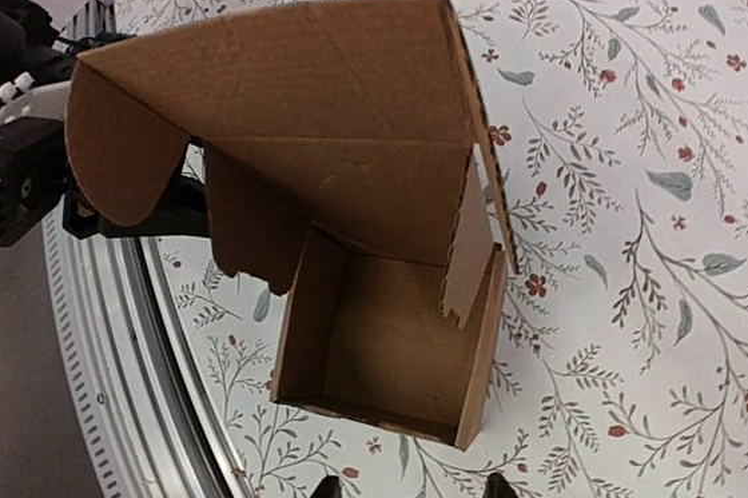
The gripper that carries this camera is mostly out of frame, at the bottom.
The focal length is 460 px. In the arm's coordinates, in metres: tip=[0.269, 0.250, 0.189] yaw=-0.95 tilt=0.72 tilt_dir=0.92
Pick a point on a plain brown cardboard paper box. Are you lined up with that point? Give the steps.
Plain brown cardboard paper box: at (334, 115)
Spot straight below the gripper: (474, 429)
Offset right in the picture ≈ -0.018 m
Offset up in the picture ≈ 0.094 m
Picture right, in the arm's axes = (cos(yaw), sin(yaw)) = (cos(-0.95), sin(-0.95)) = (0.582, -0.813)
Picture up, in the arm's axes = (-sin(yaw), cos(yaw)) = (0.813, 0.582)
Move = offset right × picture right + offset up × picture up = -0.018 × (0.582, -0.813) + 0.094 × (0.813, 0.582) = (0.066, 0.069) m
Target = tip + move = (0.269, 0.250) + (0.066, 0.069) = (0.335, 0.319) m
Distance to move = √(0.066² + 0.069²) = 0.095 m
Lined up (within 0.02 m)? 0.095 ≥ 0.02, so no
